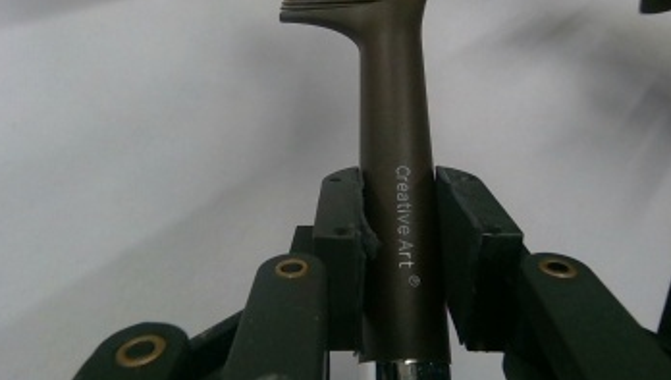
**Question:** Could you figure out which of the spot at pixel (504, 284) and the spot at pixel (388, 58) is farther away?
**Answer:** spot at pixel (388, 58)

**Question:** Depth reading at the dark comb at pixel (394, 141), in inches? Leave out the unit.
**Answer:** 3.7

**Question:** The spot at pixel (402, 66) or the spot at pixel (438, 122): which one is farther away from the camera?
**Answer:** spot at pixel (438, 122)

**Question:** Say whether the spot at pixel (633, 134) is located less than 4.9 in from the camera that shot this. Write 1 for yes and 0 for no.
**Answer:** 0

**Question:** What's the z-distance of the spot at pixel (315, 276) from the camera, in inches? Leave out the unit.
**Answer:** 2.6

